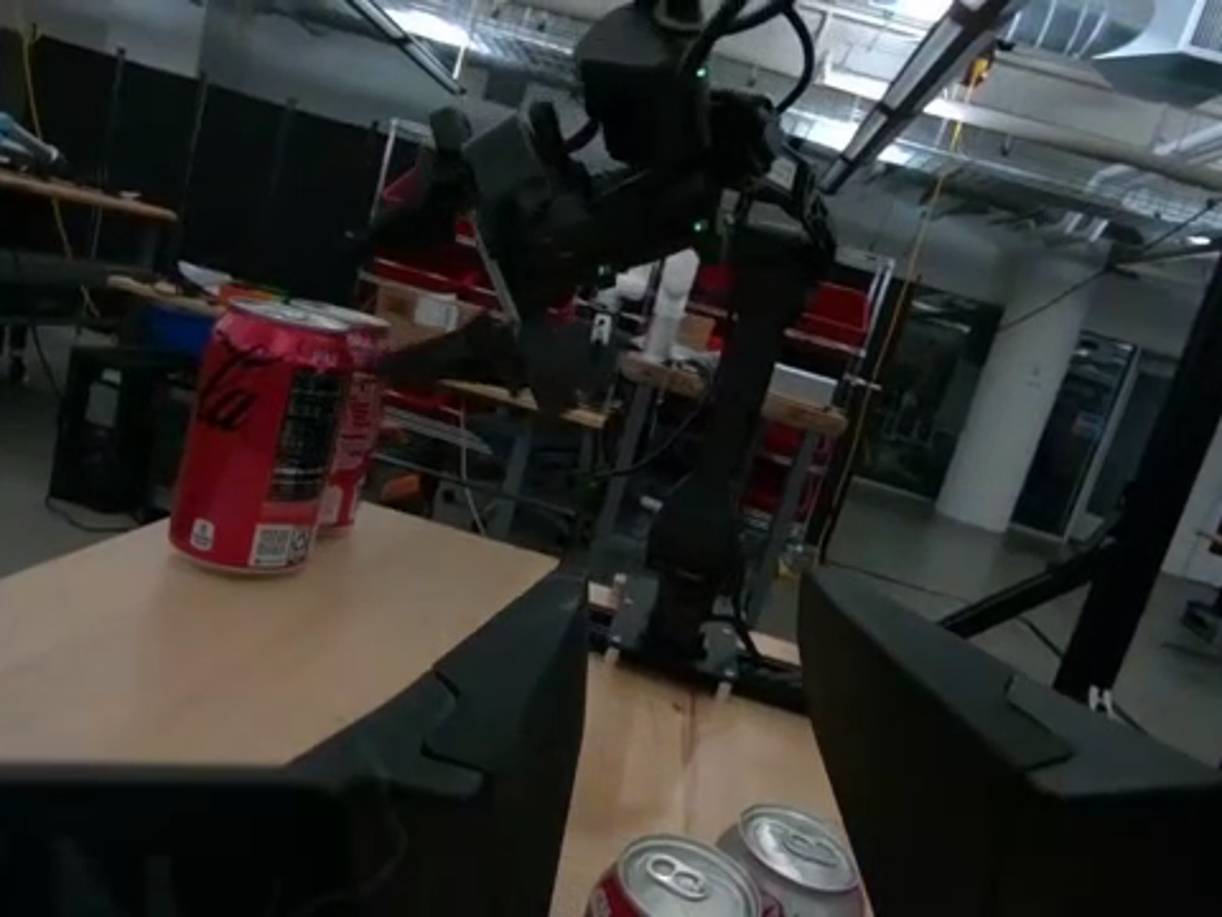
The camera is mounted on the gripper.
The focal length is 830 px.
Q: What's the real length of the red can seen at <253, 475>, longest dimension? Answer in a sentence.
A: I'd put the red can seen at <253, 475> at 12.6 cm.
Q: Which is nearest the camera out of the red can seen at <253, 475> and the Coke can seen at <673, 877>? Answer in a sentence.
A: That's the Coke can.
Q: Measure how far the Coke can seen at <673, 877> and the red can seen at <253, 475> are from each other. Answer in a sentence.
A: That's roughly 25.1 cm.
